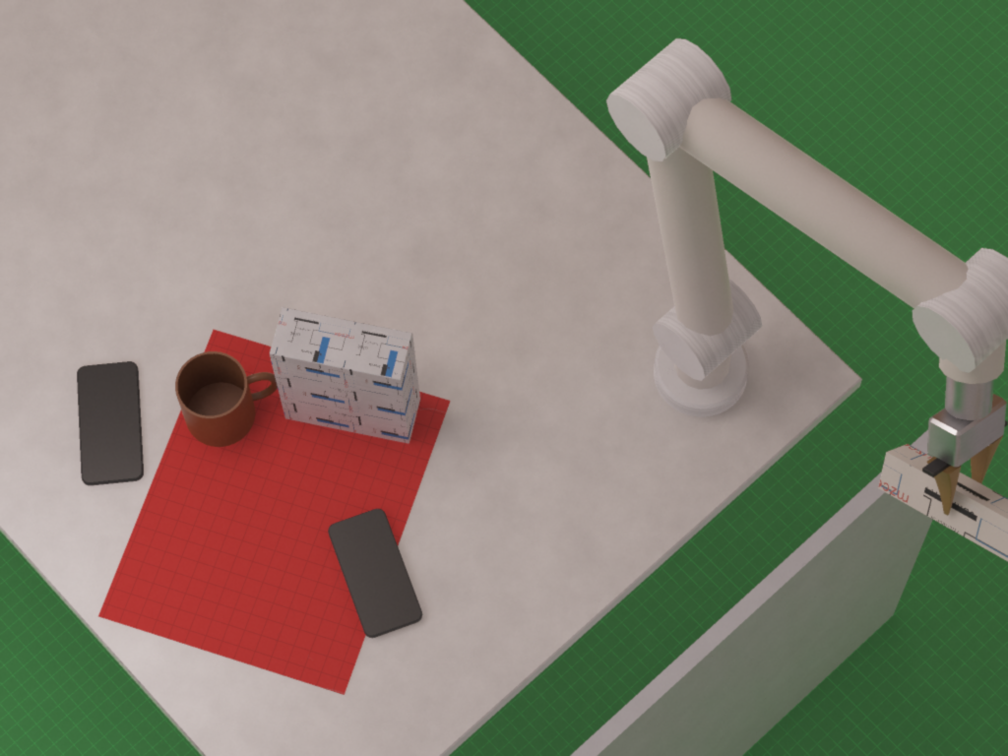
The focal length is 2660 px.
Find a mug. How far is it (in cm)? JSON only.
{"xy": [219, 398], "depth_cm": 330.2}
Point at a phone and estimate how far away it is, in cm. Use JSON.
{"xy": [109, 423], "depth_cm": 328.8}
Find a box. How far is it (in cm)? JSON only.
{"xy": [346, 374], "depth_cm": 310.8}
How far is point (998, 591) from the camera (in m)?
3.88
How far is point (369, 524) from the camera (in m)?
3.23
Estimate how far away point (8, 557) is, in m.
3.92
